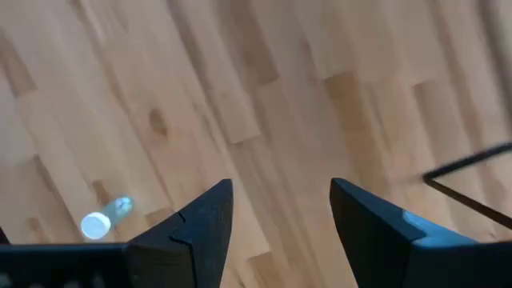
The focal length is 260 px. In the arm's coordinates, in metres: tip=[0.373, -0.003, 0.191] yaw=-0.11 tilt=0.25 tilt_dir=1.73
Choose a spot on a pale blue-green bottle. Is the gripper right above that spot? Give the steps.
Pale blue-green bottle: pixel (105, 219)
Where the gripper would land: (281, 139)
Error right in the picture ≈ -0.183 m
Error up in the picture ≈ -0.080 m
Picture right, in the arm's axes = (cos(yaw), sin(yaw)) = (cos(-0.11), sin(-0.11)) = (0.994, -0.110)
Picture up, in the arm's axes = (-sin(yaw), cos(yaw)) = (0.110, 0.994)
Move = error right × picture right + error up × picture up = -0.183 × (0.994, -0.110) + (-0.080) × (0.110, 0.994) = (-0.191, -0.059) m
Target = tip + move = (0.373, -0.003) + (-0.191, -0.059) = (0.182, -0.062) m
Distance to move = √((-0.191)² + (-0.059)²) = 0.200 m
Lined up (within 0.02 m)? 0.200 ≥ 0.02, so no
